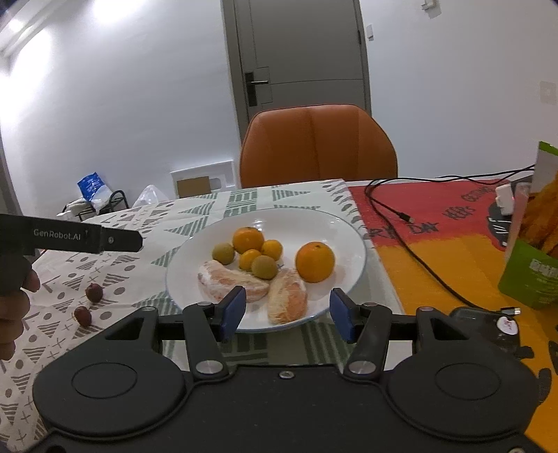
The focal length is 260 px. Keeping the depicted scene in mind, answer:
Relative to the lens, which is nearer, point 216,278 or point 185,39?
point 216,278

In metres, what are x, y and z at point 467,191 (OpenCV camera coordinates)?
(0.374, -0.080, 0.440)

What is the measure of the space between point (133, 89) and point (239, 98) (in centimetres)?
79.7

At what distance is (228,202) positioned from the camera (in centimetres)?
48.7

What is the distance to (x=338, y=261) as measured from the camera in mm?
262

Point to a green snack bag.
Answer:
(530, 272)

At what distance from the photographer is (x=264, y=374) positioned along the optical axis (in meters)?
0.055

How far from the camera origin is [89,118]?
4.725ft

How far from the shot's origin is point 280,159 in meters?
0.743

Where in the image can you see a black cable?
[419,258]

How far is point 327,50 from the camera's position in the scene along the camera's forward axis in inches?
53.66

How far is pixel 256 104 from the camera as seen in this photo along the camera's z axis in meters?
1.525

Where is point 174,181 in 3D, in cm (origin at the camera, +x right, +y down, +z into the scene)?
(-79.1, -34.7, 169.3)

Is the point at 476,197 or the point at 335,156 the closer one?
the point at 476,197

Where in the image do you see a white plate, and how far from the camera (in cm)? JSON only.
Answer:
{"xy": [344, 237], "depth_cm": 27.8}

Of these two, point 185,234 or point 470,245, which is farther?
point 185,234

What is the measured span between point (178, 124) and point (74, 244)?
5.633ft

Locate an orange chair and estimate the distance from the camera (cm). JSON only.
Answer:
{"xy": [317, 146], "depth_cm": 77.9}

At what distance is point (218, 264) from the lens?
0.928 feet

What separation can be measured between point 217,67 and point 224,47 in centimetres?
14.8

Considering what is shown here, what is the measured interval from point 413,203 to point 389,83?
1.142 meters
